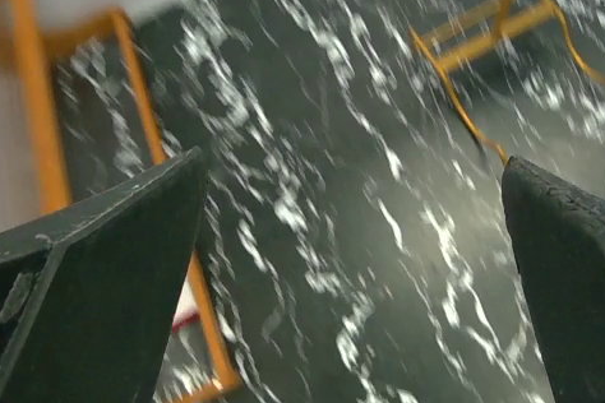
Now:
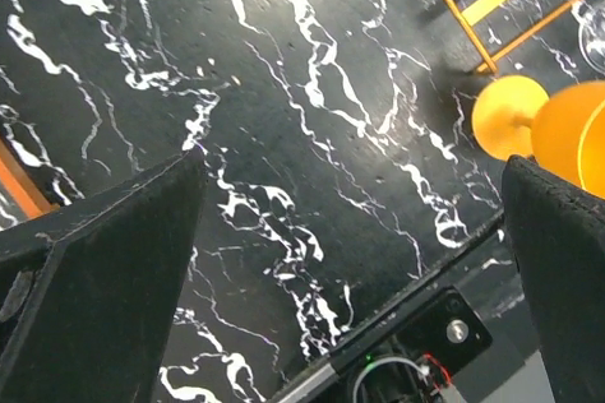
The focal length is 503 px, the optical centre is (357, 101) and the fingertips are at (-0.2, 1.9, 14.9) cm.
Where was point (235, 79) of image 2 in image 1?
[387, 290]
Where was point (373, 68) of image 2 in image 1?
[502, 295]
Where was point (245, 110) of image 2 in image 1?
[392, 318]
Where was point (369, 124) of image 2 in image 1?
[498, 348]
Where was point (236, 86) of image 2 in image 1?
[387, 296]
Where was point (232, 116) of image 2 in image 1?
[381, 321]
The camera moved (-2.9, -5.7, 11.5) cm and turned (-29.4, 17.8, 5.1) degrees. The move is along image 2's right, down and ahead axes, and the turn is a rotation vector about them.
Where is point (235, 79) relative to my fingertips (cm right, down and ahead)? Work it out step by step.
In image 1: (387, 290)
Lens distortion: small
Corrected for the turn = (387, 290) rotated by (29.4, -17.8, -5.1) degrees = (232, 27)
Disparity in y = 27 - 79 = -52 px
Pixels from centre = 27 - 101 = -74 px
Depth = (focal length * move down - pixels from centre * move ahead) / disparity = (503 * (-5.7) - (-74) * 11.5) / (-52) = (-2867.1 - (-851)) / (-52) = -2016.1 / (-52) = 38.8 cm
Right of the camera = (x - centre x) * depth / focal length = (235 - 357) * 38.8 / 503 = -9.4 cm
Down from the camera = (y - centre y) * depth / focal length = (79 - 101) * 38.8 / 503 = -1.7 cm
Offset = (right, down, depth) - fingertips = (-9.4, -1.7, 38.8) - (-0.2, 1.9, 14.9) = (-9.2, -3.6, 23.9) cm
If I closed now, would that point be between the fingertips? no
